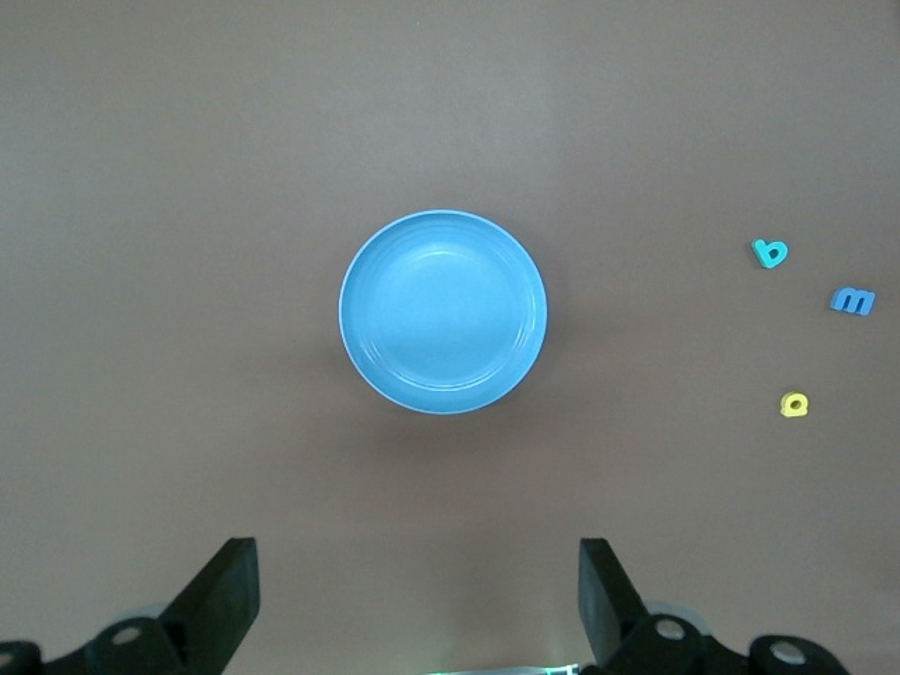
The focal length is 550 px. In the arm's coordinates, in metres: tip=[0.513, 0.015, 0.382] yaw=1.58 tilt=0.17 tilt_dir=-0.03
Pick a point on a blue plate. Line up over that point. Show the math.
Blue plate: pixel (442, 310)
Where the gripper would land: (446, 305)
Gap right in the picture ≈ -0.004 m
Gap up in the picture ≈ -0.005 m
Picture right, in the arm's axes = (cos(yaw), sin(yaw)) = (cos(1.58), sin(1.58)) = (-0.009, 1.000)
Picture up, in the arm's axes = (-sin(yaw), cos(yaw)) = (-1.000, -0.009)
Move = gap right * picture right + gap up * picture up = -0.004 * (-0.009, 1.000) + (-0.005) * (-1.000, -0.009) = (0.005, -0.004) m
Goal = tip + move = (0.513, 0.015) + (0.005, -0.004) = (0.518, 0.011) m
Length of the move = sqrt(0.005^2 + (-0.004)^2) = 0.006 m
Already lined up (within 0.02 m)? 0.006 < 0.02, so yes
